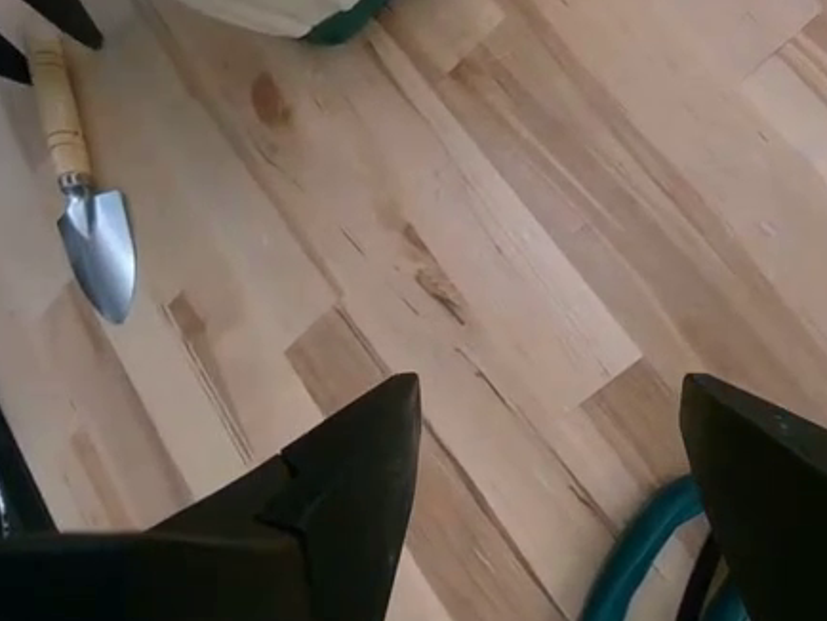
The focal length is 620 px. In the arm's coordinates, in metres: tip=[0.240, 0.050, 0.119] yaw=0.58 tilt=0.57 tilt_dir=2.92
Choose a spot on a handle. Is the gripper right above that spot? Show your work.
Handle: pixel (48, 69)
Spot straight below the gripper: (676, 352)
Error right in the image ~ -0.334 m
Error up in the image ~ 0.147 m
Image right, in the arm's axes = (cos(yaw), sin(yaw)) = (cos(0.58), sin(0.58)) = (0.836, 0.548)
Image up, in the arm's axes = (-sin(yaw), cos(yaw)) = (-0.548, 0.836)
Move = error right * image right + error up * image up = -0.334 * (0.836, 0.548) + 0.147 * (-0.548, 0.836) = (-0.360, -0.060) m
New position = tip + move = (0.240, 0.050) + (-0.360, -0.060) = (-0.120, -0.010) m
Distance to move = sqrt((-0.360)**2 + (-0.060)**2) = 0.365 m
Lined up (within 0.02 m)? 0.365 >= 0.02, so no
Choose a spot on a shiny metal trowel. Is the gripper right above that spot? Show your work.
Shiny metal trowel: pixel (96, 231)
Spot straight below the gripper: (676, 352)
Error right in the image ~ -0.301 m
Error up in the image ~ 0.056 m
Image right, in the arm's axes = (cos(yaw), sin(yaw)) = (cos(0.58), sin(0.58)) = (0.836, 0.548)
Image up, in the arm's axes = (-sin(yaw), cos(yaw)) = (-0.548, 0.836)
Move = error right * image right + error up * image up = -0.301 * (0.836, 0.548) + 0.056 * (-0.548, 0.836) = (-0.282, -0.118) m
New position = tip + move = (0.240, 0.050) + (-0.282, -0.118) = (-0.042, -0.068) m
Distance to move = sqrt((-0.282)**2 + (-0.118)**2) = 0.306 m
Lined up (within 0.02 m)? 0.306 >= 0.02, so no
